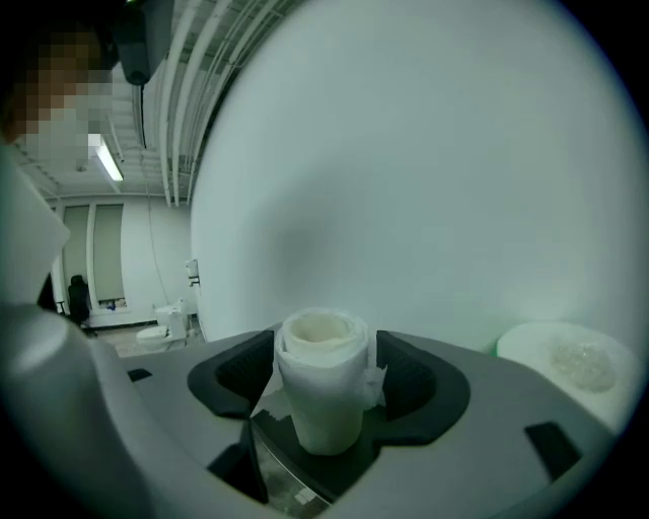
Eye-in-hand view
**Of point x=254, y=313 and point x=430, y=299, is the latter farther from the camera? Answer in JSON.**
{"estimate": false}

**camera to point x=353, y=229 distance pls
Use cm. Answer in JSON.**
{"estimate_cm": 12.8}

**Compute the depth of point x=409, y=246 in camera coordinates. Use cm. Answer in JSON.**
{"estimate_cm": 9.8}

**Not the pixel distance, the real one: how far is point x=409, y=246 from point x=430, y=299 (cm)? Answer in JSON.**
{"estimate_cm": 3.9}

**distance from camera to point x=231, y=326 (cm)? Answer in JSON.**
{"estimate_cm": 45.3}

**Is point x=458, y=250 set back farther from the camera than point x=371, y=148? Answer in JSON.**
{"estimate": false}

